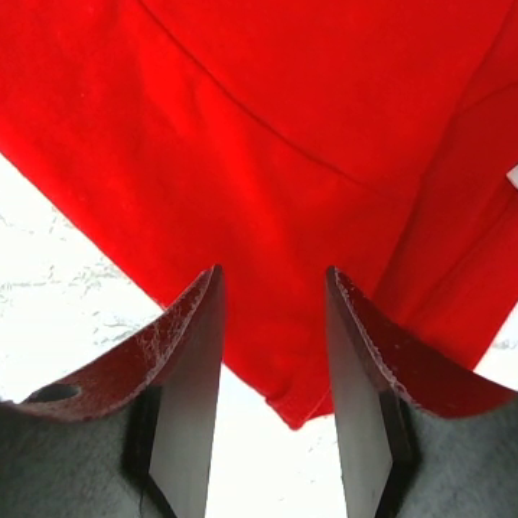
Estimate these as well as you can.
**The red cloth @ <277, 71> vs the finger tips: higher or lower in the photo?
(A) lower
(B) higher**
B

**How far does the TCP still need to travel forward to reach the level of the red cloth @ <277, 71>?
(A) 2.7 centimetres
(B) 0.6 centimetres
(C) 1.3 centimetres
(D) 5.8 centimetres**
D

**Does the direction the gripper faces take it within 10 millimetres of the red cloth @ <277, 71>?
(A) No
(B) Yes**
A

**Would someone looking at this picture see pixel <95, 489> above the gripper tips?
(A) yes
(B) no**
B

